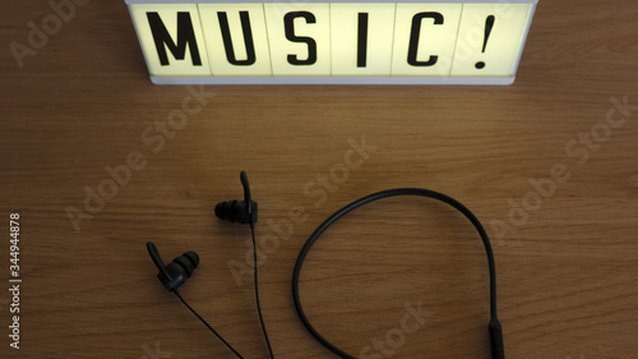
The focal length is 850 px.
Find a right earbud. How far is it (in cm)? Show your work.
Location: (239, 206)
Edge pixels: (230, 221), (249, 184)
Apparent size = √((249 − 230)² + (221 − 184)²) = 42 px
True size ≈ 2.9 cm
Depth = focal length × true size / apparent size = 850 × 2.9 / 42 = 58.7 cm
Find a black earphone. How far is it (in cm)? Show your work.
Location: (249, 217)
Edge pixels: (149, 253), (494, 266)
Apparent size = √((494 − 149)² + (266 − 253)²) = 345 px
True size ≈ 23.1 cm
Depth = focal length × true size / apparent size = 850 × 23.1 / 345 = 56.9 cm
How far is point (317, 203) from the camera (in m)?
0.609
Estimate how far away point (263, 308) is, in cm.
56.4
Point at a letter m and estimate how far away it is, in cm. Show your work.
Location: (170, 42)
Edge pixels: (147, 13), (200, 63)
Apparent size = √((200 − 147)² + (63 − 13)²) = 73 px
True size ≈ 5.6 cm
Depth = focal length × true size / apparent size = 850 × 5.6 / 73 = 65.2 cm
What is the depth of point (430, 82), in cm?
67.3
